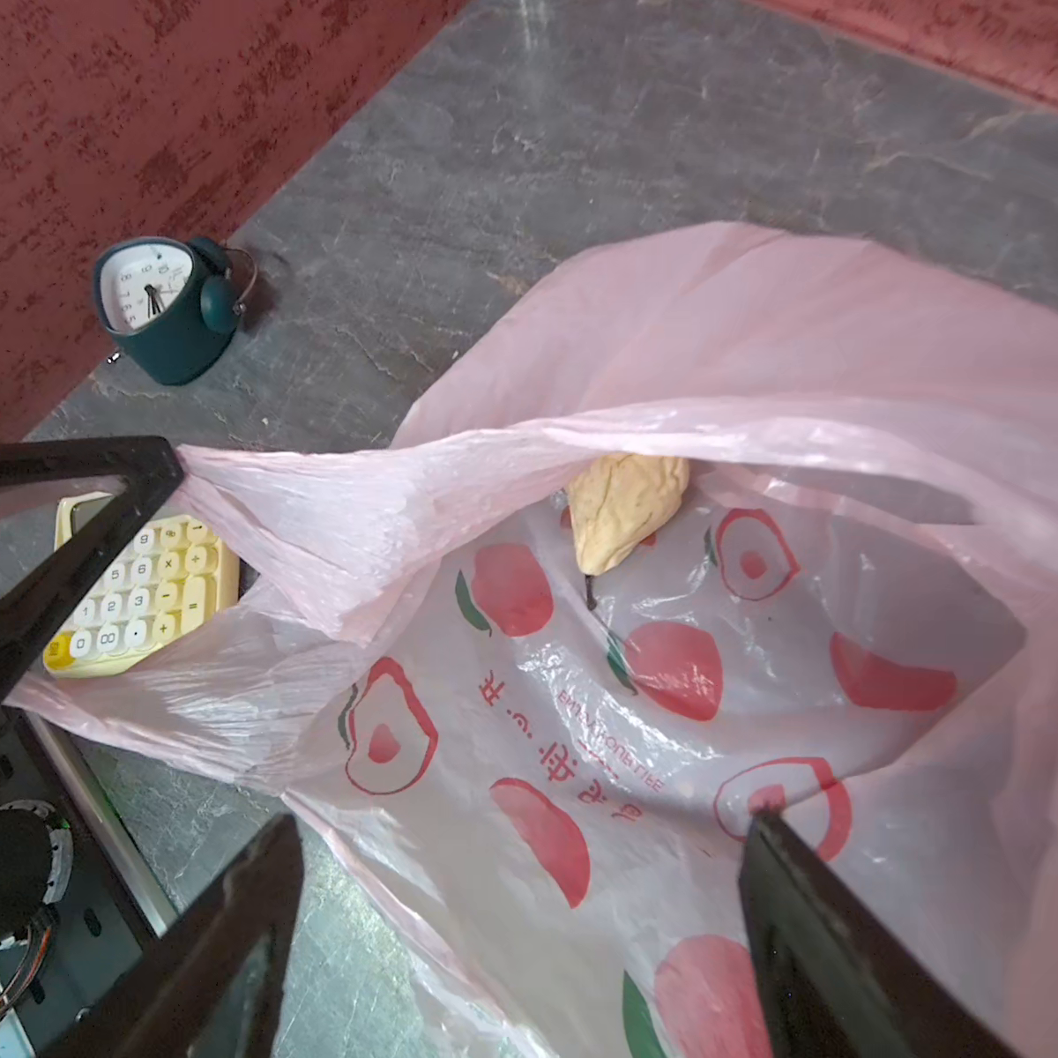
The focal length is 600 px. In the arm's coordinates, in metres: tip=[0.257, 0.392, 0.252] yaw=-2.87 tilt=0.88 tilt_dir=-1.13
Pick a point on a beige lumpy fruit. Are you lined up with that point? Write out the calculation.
Beige lumpy fruit: at (625, 494)
Spot straight below the gripper: (597, 803)
Error right in the image ≈ 0.025 m
Error up in the image ≈ 0.138 m
Image right, in the arm's axes = (cos(yaw), sin(yaw)) = (cos(-2.87), sin(-2.87)) = (-0.963, -0.268)
Image up, in the arm's axes = (-sin(yaw), cos(yaw)) = (0.268, -0.963)
Move = error right × image right + error up × image up = 0.025 × (-0.963, -0.268) + 0.138 × (0.268, -0.963) = (0.013, -0.140) m
New position = tip + move = (0.257, 0.392) + (0.013, -0.140) = (0.270, 0.252) m
Distance to move = √(0.013² + (-0.140)²) = 0.141 m
Lined up (within 0.02 m)? 0.141 ≥ 0.02, so no
